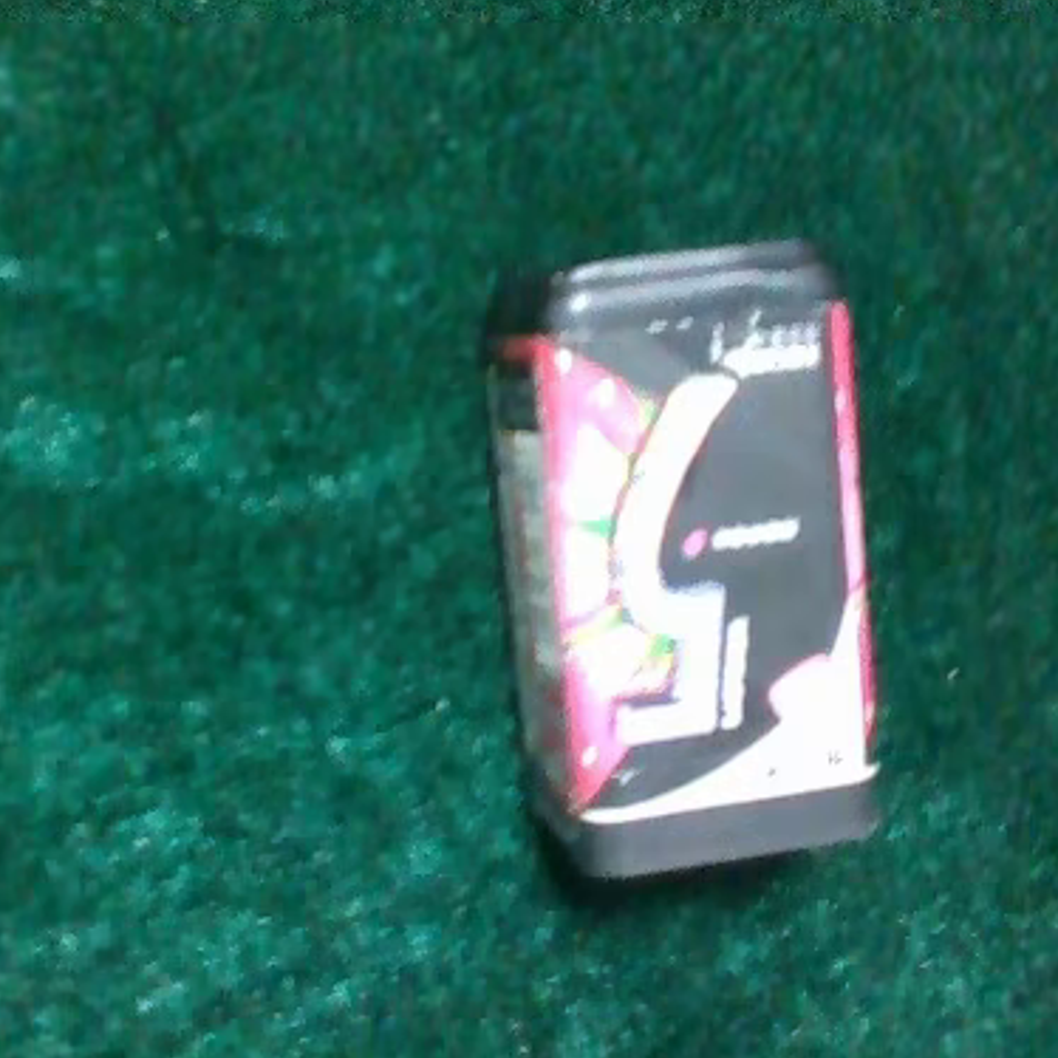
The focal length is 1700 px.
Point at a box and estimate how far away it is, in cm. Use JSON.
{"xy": [700, 564], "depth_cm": 21.6}
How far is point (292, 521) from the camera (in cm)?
24.7
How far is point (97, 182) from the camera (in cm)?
23.6
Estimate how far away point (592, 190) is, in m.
0.25
